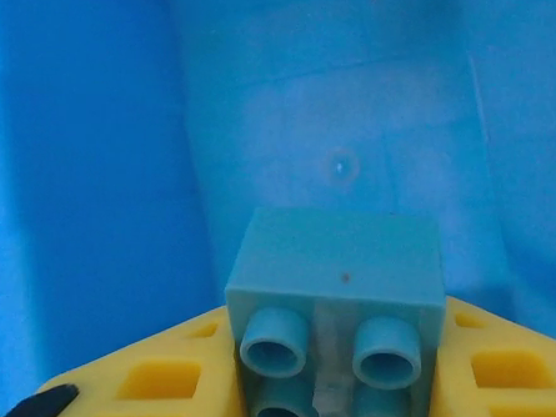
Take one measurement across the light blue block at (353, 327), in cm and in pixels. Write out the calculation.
Physical span ≈ 3.0 cm
Opposite edges: (230, 319), (440, 333)
Span in pixels = √((440 - 230)² + (333 - 319)²) = 210 px
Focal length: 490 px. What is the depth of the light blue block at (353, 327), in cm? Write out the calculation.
Distance from the camera = focal length × physical span / span in pixels = 490 × 3.0 / 210 = 7.0 cm
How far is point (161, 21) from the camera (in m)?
0.202
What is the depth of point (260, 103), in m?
0.212
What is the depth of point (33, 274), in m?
0.109
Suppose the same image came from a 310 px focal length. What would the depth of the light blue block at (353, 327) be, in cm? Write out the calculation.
Distance from the camera = focal length × physical span / span in pixels = 310 × 3.0 / 210 = 4.4 cm
